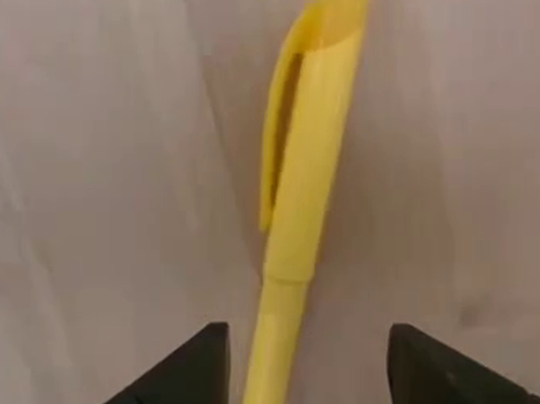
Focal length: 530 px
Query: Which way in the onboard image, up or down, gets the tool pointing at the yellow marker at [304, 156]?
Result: up
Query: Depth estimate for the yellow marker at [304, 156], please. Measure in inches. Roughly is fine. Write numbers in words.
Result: four inches
